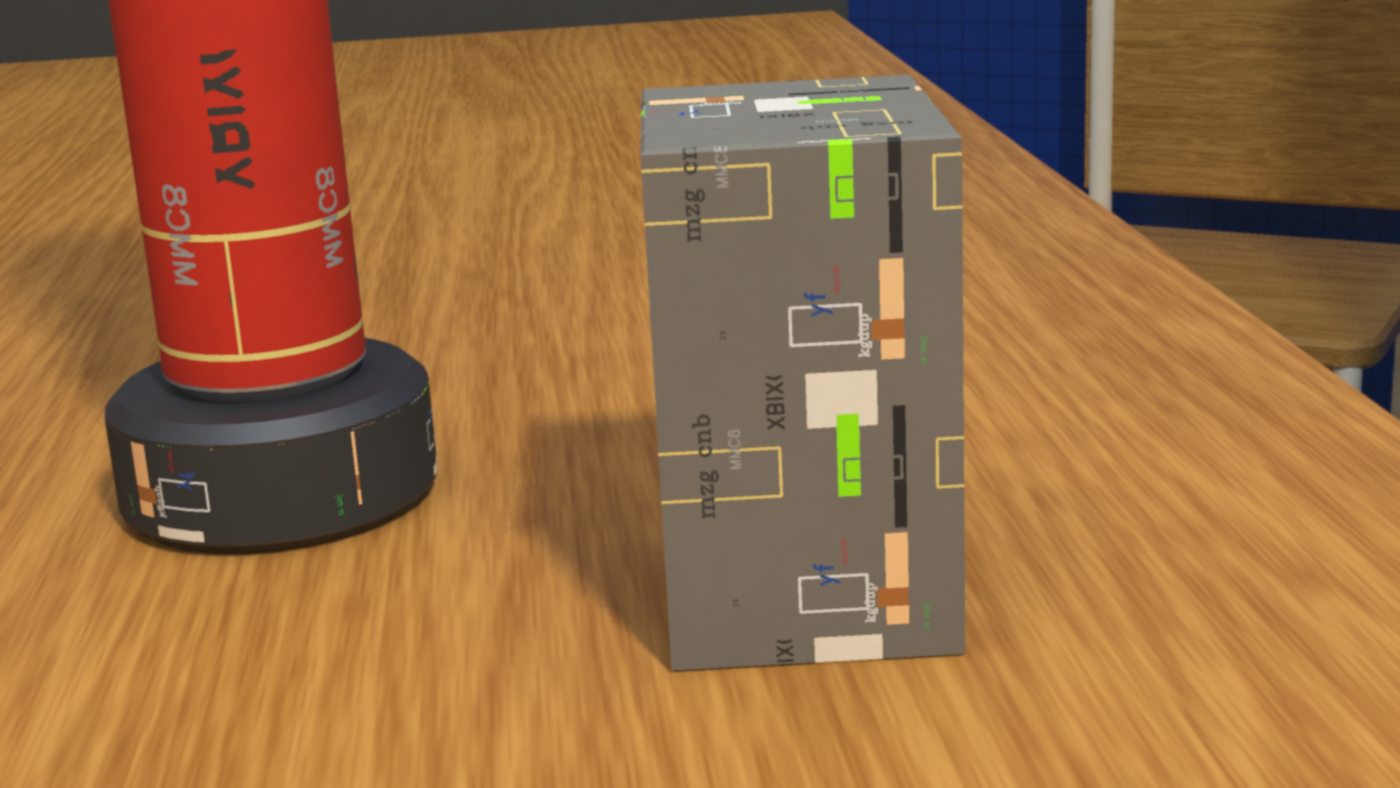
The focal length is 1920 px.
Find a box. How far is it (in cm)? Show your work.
Location: (807, 370)
Opposite edges: (797, 81), (828, 662)
Size in pixels = sqrt((828 - 797)**2 + (662 - 81)**2) = 582 px
Actual size ~ 13.0 cm
Depth = focal length * actual size / size in pixels = 1920 * 13.0 / 582 = 42.9 cm
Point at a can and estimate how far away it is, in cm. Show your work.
Location: (273, 458)
Opposite edges: (112, 468), (433, 432)
Size in pixels = sqrt((433 - 112)**2 + (468 - 432)**2) = 323 px
Actual size ~ 8.2 cm
Depth = focal length * actual size / size in pixels = 1920 * 8.2 / 323 = 48.7 cm
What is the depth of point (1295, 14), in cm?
223.4
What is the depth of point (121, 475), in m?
0.494
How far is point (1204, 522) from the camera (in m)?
0.475
